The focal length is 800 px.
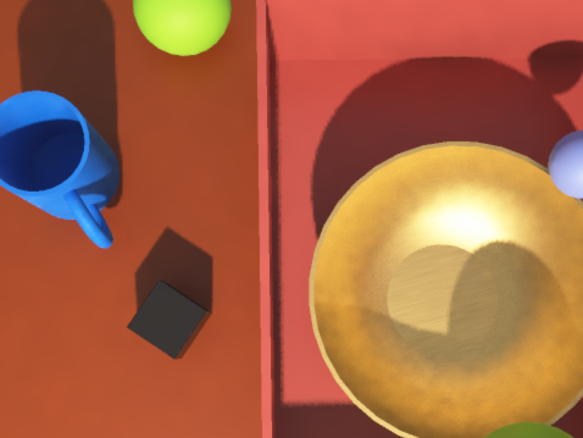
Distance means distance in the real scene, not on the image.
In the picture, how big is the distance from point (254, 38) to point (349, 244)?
0.178 meters

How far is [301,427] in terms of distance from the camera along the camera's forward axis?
0.565m

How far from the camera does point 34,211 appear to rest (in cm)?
59.2

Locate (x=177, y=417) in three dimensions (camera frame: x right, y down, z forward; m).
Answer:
(-0.082, 0.142, 0.569)

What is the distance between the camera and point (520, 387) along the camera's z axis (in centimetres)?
54.2

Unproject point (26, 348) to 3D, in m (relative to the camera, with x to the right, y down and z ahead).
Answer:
(-0.191, 0.093, 0.576)

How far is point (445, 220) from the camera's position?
58.0cm

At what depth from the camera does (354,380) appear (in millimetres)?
526

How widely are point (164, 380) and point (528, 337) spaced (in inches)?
10.31

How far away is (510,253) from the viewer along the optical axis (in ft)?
1.889

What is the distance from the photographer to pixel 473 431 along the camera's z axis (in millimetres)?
517

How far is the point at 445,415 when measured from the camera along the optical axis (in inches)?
21.08

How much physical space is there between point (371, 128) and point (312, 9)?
0.115 m

